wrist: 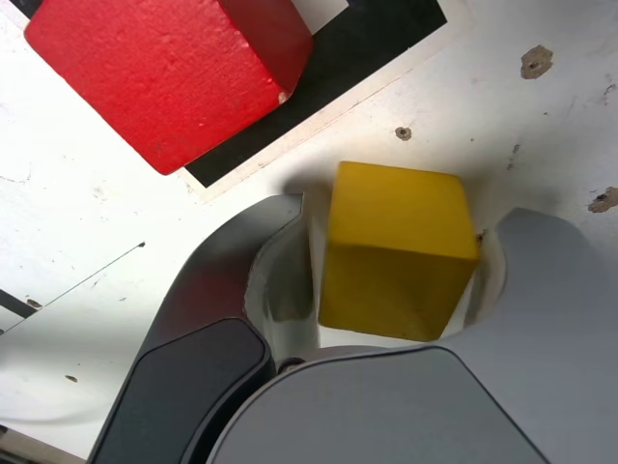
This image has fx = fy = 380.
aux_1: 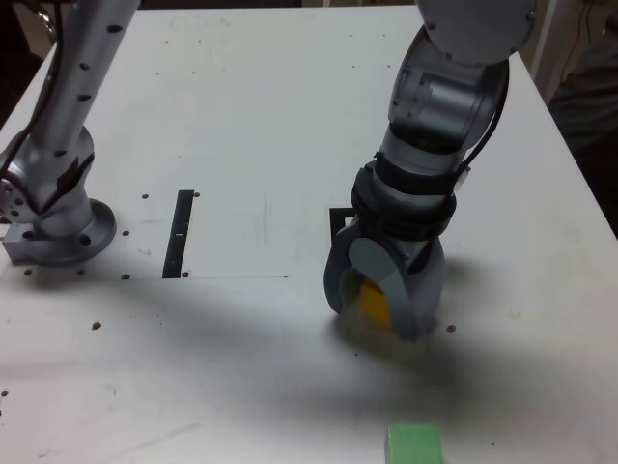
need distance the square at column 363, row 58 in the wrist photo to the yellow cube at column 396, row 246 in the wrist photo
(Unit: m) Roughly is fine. 0.05 meters.
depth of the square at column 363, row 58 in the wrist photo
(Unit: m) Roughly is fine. 0.11 meters.
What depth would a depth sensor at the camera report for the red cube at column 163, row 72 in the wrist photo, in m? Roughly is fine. 0.08 meters.
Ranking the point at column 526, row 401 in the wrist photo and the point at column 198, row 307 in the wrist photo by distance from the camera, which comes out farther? The point at column 198, row 307 in the wrist photo.
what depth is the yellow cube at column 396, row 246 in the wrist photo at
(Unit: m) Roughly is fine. 0.10 meters.
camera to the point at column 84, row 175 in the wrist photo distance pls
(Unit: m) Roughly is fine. 0.15 meters.
